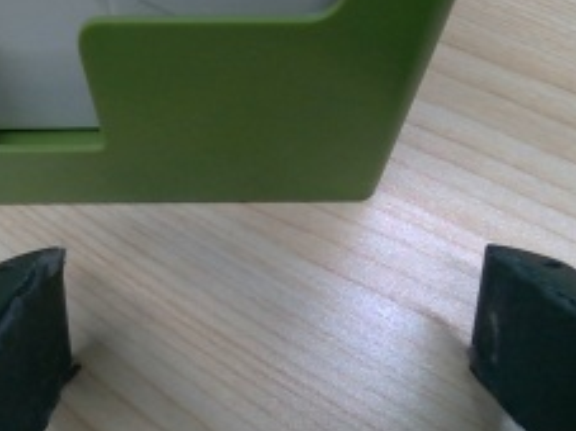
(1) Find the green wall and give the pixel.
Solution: 222,112
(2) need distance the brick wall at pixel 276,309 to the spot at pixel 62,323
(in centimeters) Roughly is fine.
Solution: No brick wall in this image
